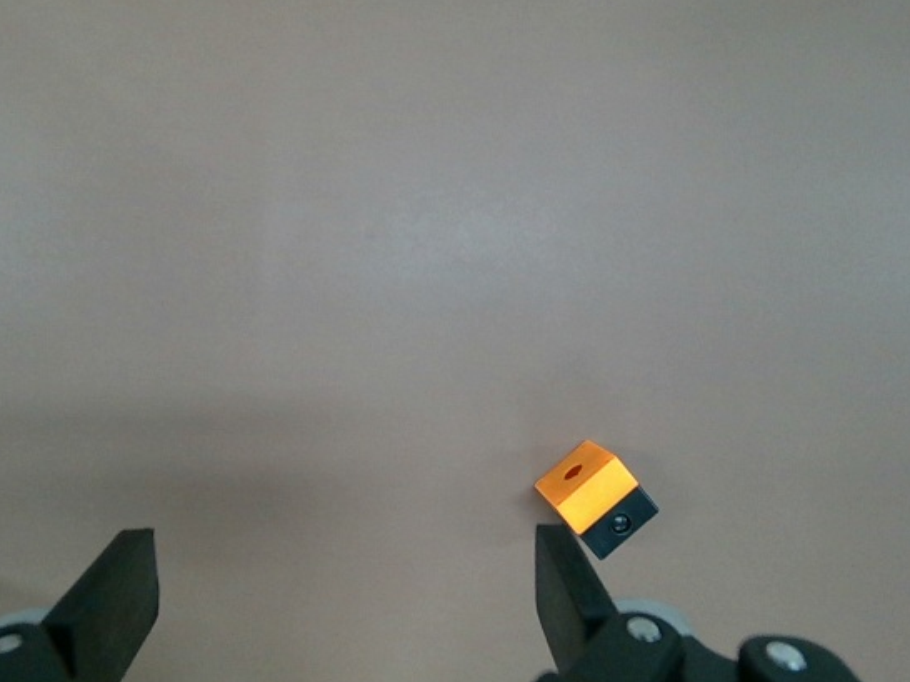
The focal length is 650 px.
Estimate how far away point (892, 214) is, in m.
0.659
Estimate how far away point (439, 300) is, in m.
0.637
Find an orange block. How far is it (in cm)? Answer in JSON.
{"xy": [590, 482], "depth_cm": 57.4}
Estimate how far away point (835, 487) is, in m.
0.658
